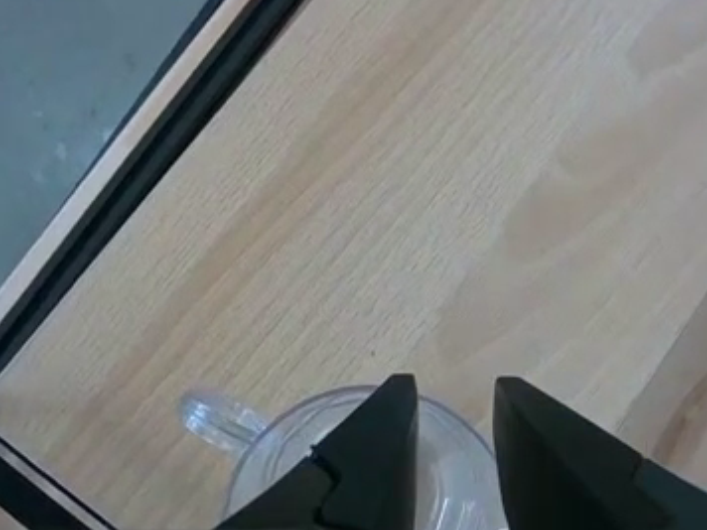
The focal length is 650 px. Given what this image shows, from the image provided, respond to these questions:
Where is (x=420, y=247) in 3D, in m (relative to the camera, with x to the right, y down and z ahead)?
(0.026, -0.007, 0.246)

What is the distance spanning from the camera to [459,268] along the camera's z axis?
245 millimetres

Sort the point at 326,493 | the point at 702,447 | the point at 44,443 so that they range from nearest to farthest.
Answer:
the point at 326,493 < the point at 44,443 < the point at 702,447

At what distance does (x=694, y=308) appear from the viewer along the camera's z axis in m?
0.241

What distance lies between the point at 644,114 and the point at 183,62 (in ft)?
0.889

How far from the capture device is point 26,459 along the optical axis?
236 mm

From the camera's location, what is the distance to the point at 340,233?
9.73 inches

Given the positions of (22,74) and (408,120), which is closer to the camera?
(408,120)

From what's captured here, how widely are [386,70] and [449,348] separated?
0.114 metres

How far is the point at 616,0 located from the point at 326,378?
7.76 inches

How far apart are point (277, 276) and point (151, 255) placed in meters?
0.047

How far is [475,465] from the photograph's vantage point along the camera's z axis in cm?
23.0

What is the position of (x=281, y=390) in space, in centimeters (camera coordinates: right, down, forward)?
(-2.6, 4.6, 23.7)

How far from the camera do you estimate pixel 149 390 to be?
238 millimetres

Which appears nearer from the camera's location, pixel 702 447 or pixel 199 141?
pixel 199 141

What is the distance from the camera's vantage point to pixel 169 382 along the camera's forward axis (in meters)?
0.238

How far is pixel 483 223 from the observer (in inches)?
9.77

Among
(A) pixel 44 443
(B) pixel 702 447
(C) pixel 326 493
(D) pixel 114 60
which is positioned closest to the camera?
(C) pixel 326 493

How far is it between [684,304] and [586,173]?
64 mm

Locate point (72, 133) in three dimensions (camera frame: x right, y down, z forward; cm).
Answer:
(-49.5, -23.1, 118.0)

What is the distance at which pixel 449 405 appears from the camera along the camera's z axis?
0.234 metres

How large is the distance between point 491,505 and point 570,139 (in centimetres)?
14.5

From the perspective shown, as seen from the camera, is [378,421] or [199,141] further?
[199,141]
